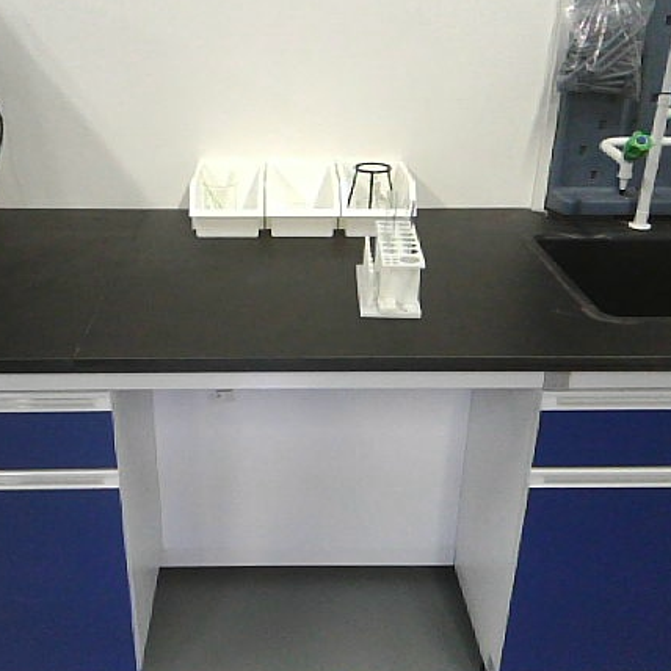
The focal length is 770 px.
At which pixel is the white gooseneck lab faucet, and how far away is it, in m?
(621, 154), 1.447 m
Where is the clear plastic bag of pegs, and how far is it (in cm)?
(609, 5), 158.0 cm
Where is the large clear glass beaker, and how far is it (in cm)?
(218, 195), 172.4 cm
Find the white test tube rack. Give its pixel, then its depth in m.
(389, 278), 1.262 m
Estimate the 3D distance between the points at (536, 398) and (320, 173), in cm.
77.2
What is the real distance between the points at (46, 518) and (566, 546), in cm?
88.4
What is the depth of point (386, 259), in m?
1.267
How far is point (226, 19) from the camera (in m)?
1.632
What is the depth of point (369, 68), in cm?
167.7
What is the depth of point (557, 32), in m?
1.640
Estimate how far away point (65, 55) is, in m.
1.675
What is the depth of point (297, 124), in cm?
171.7
